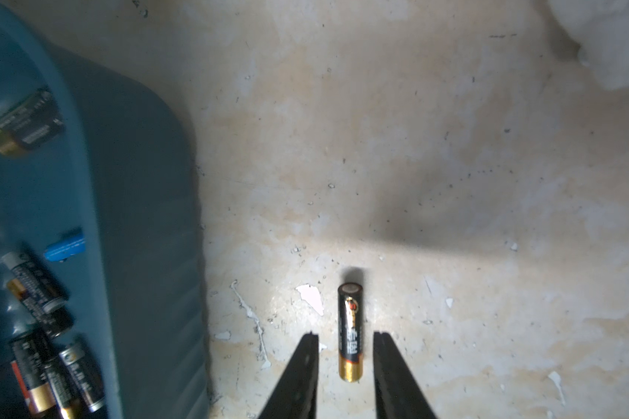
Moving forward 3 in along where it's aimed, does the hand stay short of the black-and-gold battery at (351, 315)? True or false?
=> False.
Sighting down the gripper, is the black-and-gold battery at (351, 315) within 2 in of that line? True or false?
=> True.
